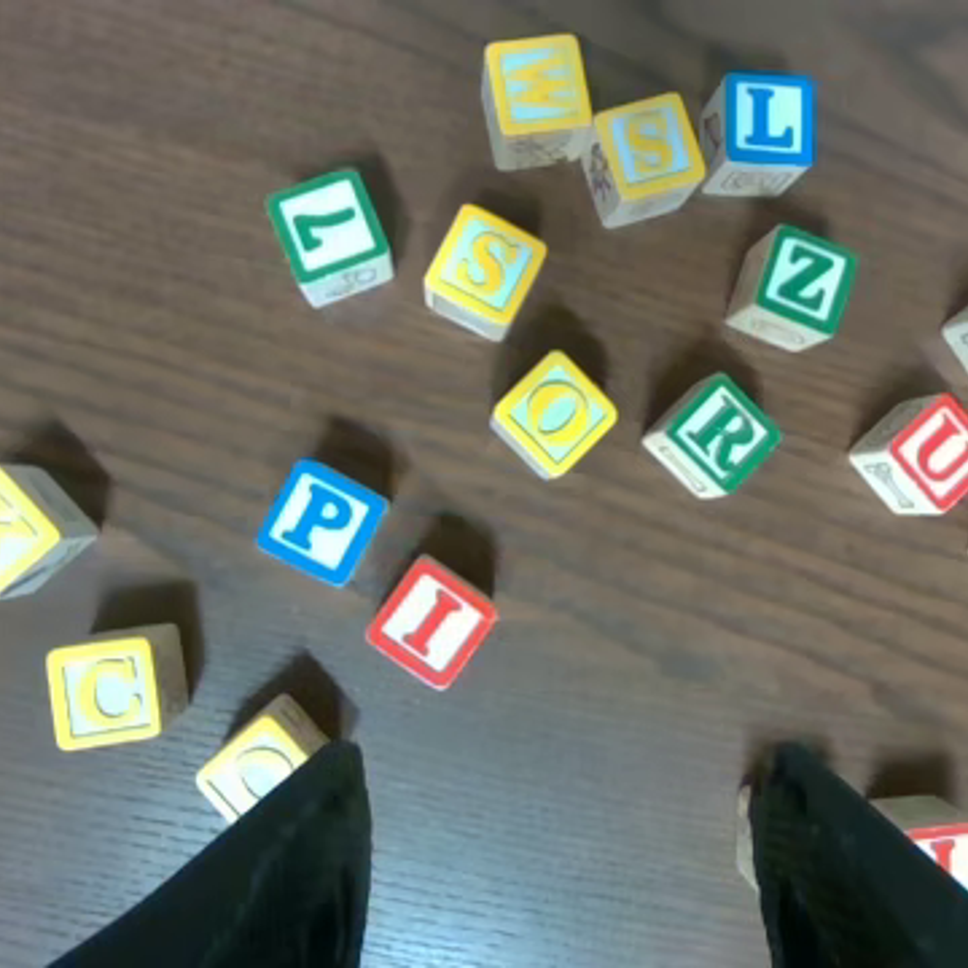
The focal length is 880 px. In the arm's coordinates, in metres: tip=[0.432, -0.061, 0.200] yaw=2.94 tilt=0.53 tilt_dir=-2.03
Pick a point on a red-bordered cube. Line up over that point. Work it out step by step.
Red-bordered cube: pixel (431, 622)
Spot straight below the gripper: (466, 626)
Gap right in the image ≈ -0.010 m
Gap up in the image ≈ 0.001 m
Image right, in the arm's axes = (cos(yaw), sin(yaw)) = (cos(2.94), sin(2.94)) = (-0.980, 0.200)
Image up, in the arm's axes = (-sin(yaw), cos(yaw)) = (-0.200, -0.980)
Move = gap right * image right + gap up * image up = -0.010 * (-0.980, 0.200) + 0.001 * (-0.200, -0.980) = (0.010, -0.003) m
Goal = tip + move = (0.432, -0.061) + (0.010, -0.003) = (0.442, -0.064) m
Length of the move = sqrt(0.010^2 + (-0.003)^2) = 0.010 m
Lined up to begin with (within 0.02 m)? 0.010 < 0.02, so yes
